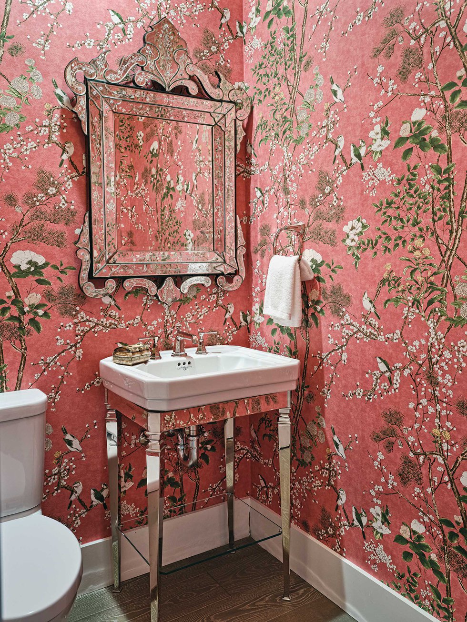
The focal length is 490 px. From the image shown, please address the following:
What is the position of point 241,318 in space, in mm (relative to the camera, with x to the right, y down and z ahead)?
(37, 35, 2328)

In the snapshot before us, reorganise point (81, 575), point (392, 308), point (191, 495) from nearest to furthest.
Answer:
1. point (81, 575)
2. point (392, 308)
3. point (191, 495)

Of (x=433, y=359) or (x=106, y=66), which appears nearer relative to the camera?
(x=433, y=359)

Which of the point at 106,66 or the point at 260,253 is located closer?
the point at 106,66

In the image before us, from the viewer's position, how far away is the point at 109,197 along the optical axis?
191 cm

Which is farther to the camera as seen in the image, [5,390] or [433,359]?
[5,390]

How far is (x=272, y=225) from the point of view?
2.16 meters

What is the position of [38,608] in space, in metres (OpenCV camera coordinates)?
(-0.44, 0.68, 1.13)

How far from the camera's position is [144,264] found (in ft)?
6.61

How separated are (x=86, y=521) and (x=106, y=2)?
2.02 m

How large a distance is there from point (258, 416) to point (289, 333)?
470 mm

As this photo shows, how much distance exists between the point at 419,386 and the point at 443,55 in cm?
95

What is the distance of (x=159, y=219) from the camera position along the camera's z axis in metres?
2.04

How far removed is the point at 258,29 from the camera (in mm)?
2150

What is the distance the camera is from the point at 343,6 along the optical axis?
1714mm

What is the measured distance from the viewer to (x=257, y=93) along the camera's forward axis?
220 centimetres

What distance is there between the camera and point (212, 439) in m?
2.27

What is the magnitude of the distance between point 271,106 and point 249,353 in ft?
3.48

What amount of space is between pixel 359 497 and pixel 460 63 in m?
1.41

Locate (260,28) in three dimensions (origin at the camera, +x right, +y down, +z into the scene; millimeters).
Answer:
(117, -1224, 2143)

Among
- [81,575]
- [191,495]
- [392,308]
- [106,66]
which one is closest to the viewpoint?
[81,575]

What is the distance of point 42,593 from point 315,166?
5.27 ft

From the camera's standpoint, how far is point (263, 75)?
2148mm
